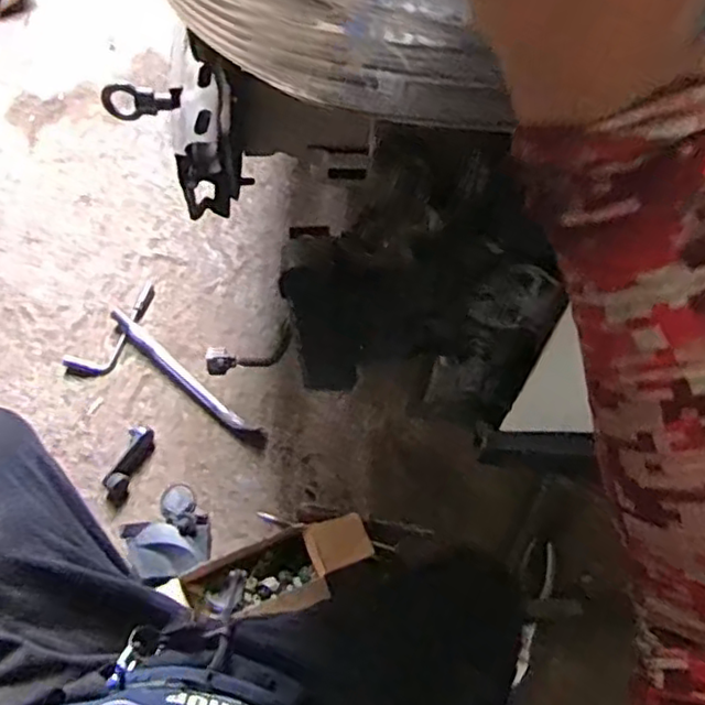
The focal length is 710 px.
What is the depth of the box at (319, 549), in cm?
94.4
